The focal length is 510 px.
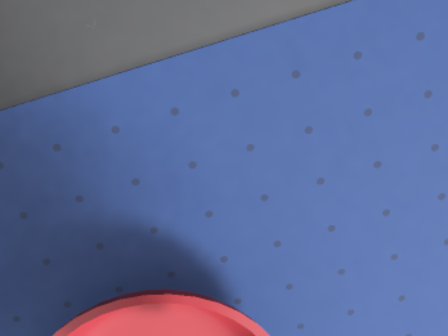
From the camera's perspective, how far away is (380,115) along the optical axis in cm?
14.6

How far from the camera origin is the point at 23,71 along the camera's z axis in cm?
12.7

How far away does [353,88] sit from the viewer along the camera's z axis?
14.1 centimetres

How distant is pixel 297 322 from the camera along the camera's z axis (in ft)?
0.580

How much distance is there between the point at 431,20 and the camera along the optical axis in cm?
13.6

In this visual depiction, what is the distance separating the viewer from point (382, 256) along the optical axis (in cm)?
16.9

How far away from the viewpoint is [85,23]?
0.124 m

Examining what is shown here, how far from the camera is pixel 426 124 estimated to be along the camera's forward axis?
15.0 cm

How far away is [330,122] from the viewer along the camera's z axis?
145 millimetres
